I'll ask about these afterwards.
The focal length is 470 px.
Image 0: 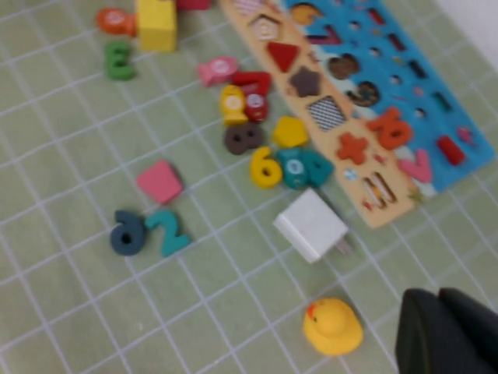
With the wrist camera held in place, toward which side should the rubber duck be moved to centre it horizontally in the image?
Left.
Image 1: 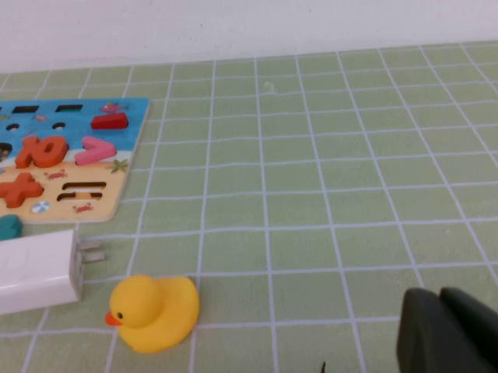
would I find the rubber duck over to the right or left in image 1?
Left.
